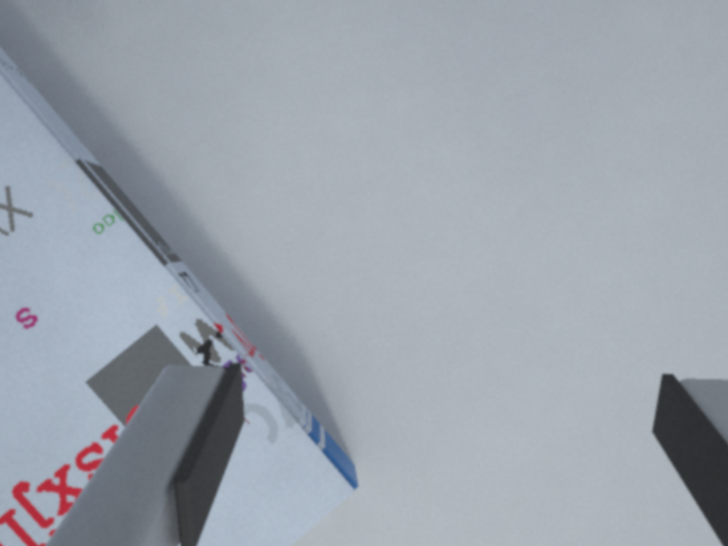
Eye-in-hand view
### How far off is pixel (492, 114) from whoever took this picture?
154 millimetres.

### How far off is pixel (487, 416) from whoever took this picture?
157 millimetres.

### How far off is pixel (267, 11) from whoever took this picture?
150 millimetres.

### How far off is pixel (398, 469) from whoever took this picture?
156 millimetres.

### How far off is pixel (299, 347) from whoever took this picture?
153 millimetres.

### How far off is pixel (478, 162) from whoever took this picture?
154 millimetres.

